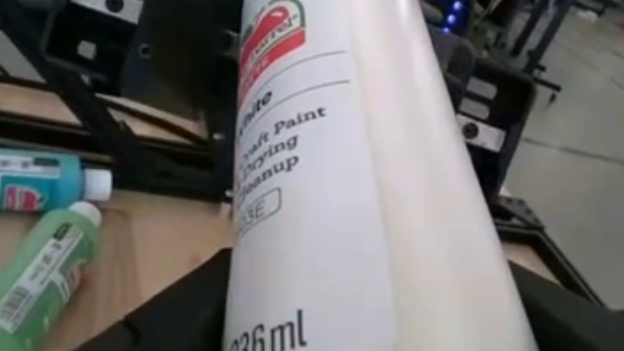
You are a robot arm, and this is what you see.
Give the depth of the spot at pixel (616, 233) relative to the camera. Round it. Say it as you would aloud.
three hundred five centimetres
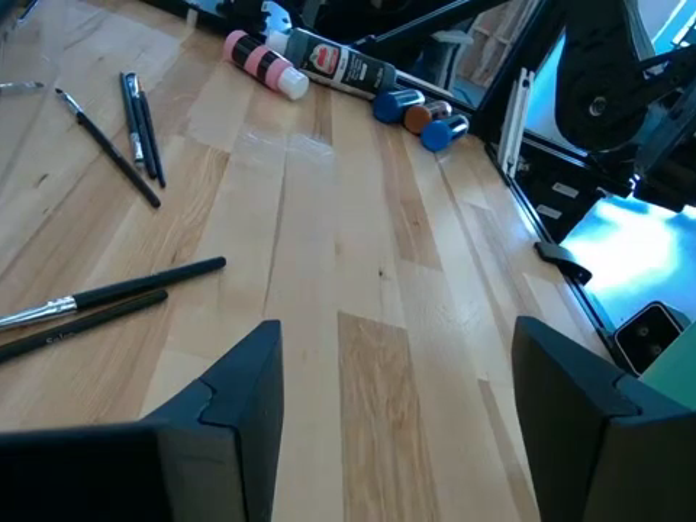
Give the depth of the spot at pixel (129, 206) relative to the camera. Round it. Say it as you would aloud.
twenty-eight centimetres
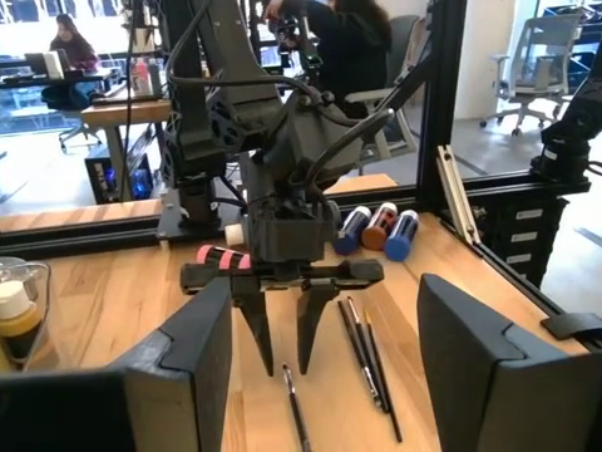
Give the depth of the spot at pixel (252, 197) relative to the camera. Round it. Say it as you would aloud.
thirty-eight centimetres
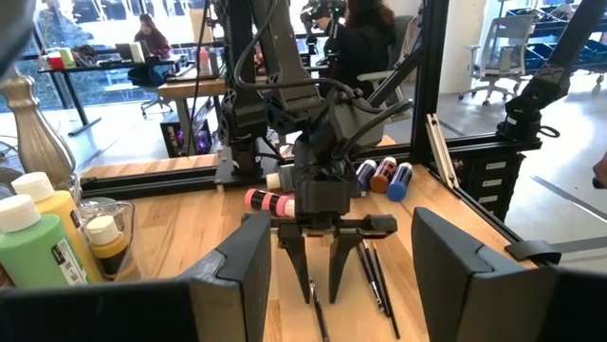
Give the depth of the spot at pixel (429, 203) relative to the camera. Round it. Say it as you would aloud.
fifty-one centimetres
